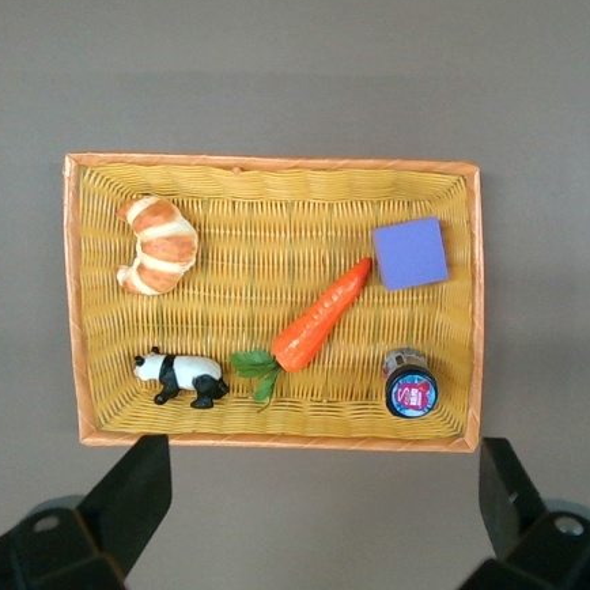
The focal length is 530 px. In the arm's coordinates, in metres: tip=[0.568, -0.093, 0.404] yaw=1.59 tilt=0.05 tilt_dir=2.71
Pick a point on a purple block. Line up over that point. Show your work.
Purple block: at (412, 260)
Going straight down, the gripper lands at: (341, 312)
Gap right in the picture ≈ 0.069 m
Gap up in the picture ≈ 0.054 m
Picture right, in the arm's axes = (cos(yaw), sin(yaw)) = (cos(1.59), sin(1.59)) = (-0.019, 1.000)
Picture up, in the arm's axes = (-sin(yaw), cos(yaw)) = (-1.000, -0.019)
Move = gap right × picture right + gap up × picture up = 0.069 × (-0.019, 1.000) + 0.054 × (-1.000, -0.019) = (-0.055, 0.068) m
Target = tip + move = (0.568, -0.093) + (-0.055, 0.068) = (0.513, -0.025) m
Length of the move = √((-0.055)² + 0.068²) = 0.087 m
Lined up before the move (within 0.02 m)? 0.087 ≥ 0.02, so no
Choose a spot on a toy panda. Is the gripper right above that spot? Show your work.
Toy panda: at (192, 373)
Going straight down, the gripper lands at: (341, 312)
Gap right in the picture ≈ -0.153 m
Gap up in the picture ≈ -0.057 m
Picture right, in the arm's axes = (cos(yaw), sin(yaw)) = (cos(1.59), sin(1.59)) = (-0.019, 1.000)
Picture up, in the arm's axes = (-sin(yaw), cos(yaw)) = (-1.000, -0.019)
Move = gap right × picture right + gap up × picture up = -0.153 × (-0.019, 1.000) + (-0.057) × (-1.000, -0.019) = (0.060, -0.152) m
Target = tip + move = (0.568, -0.093) + (0.060, -0.152) = (0.628, -0.245) m
Length of the move = √(0.060² + (-0.152)²) = 0.163 m
Lined up (within 0.02 m)? 0.163 ≥ 0.02, so no
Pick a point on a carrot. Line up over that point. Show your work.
Carrot: at (301, 341)
Going straight down, the gripper lands at: (341, 312)
Gap right in the picture ≈ -0.041 m
Gap up in the picture ≈ -0.026 m
Picture right, in the arm's axes = (cos(yaw), sin(yaw)) = (cos(1.59), sin(1.59)) = (-0.019, 1.000)
Picture up, in the arm's axes = (-sin(yaw), cos(yaw)) = (-1.000, -0.019)
Move = gap right × picture right + gap up × picture up = -0.041 × (-0.019, 1.000) + (-0.026) × (-1.000, -0.019) = (0.027, -0.041) m
Target = tip + move = (0.568, -0.093) + (0.027, -0.041) = (0.595, -0.134) m
Length of the move = √(0.027² + (-0.041)²) = 0.049 m
Lined up before the move (within 0.02 m)? 0.049 ≥ 0.02, so no
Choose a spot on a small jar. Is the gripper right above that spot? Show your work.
Small jar: at (412, 389)
Going straight down, the gripper lands at: (341, 312)
Gap right in the picture ≈ 0.066 m
Gap up in the picture ≈ -0.064 m
Picture right, in the arm's axes = (cos(yaw), sin(yaw)) = (cos(1.59), sin(1.59)) = (-0.019, 1.000)
Picture up, in the arm's axes = (-sin(yaw), cos(yaw)) = (-1.000, -0.019)
Move = gap right × picture right + gap up × picture up = 0.066 × (-0.019, 1.000) + (-0.064) × (-1.000, -0.019) = (0.063, 0.067) m
Target = tip + move = (0.568, -0.093) + (0.063, 0.067) = (0.631, -0.026) m
Length of the move = √(0.063² + 0.067²) = 0.092 m
Lined up (within 0.02 m)? 0.092 ≥ 0.02, so no
